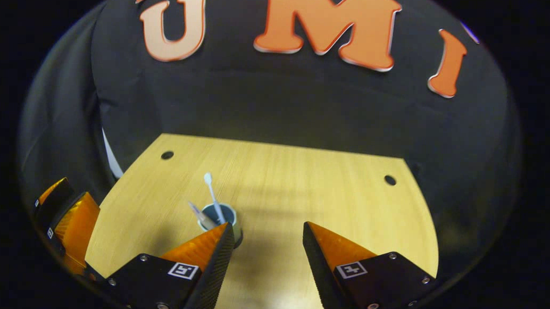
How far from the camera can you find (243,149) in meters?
0.656

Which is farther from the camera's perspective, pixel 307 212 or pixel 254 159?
pixel 254 159

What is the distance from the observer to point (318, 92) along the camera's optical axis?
1.276ft

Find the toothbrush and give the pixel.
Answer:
[212, 192]

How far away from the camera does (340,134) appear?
1.578ft

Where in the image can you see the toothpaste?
(199, 214)

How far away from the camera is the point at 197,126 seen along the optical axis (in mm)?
541

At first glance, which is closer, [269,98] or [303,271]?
[303,271]

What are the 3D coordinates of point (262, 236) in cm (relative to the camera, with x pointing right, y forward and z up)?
(-2.8, 37.7, -23.0)

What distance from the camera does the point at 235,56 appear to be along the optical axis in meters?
0.336

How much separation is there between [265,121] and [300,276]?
47.5 cm

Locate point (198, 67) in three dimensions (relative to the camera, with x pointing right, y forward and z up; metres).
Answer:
(-0.199, 0.366, 0.263)

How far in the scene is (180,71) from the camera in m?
0.373

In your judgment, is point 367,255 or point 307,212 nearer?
point 367,255

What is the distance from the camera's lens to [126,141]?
1.755 ft

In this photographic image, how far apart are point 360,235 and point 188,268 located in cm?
45.7

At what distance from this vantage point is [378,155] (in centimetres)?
52.0

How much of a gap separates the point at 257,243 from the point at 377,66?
55.7cm

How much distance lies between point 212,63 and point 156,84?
240 millimetres
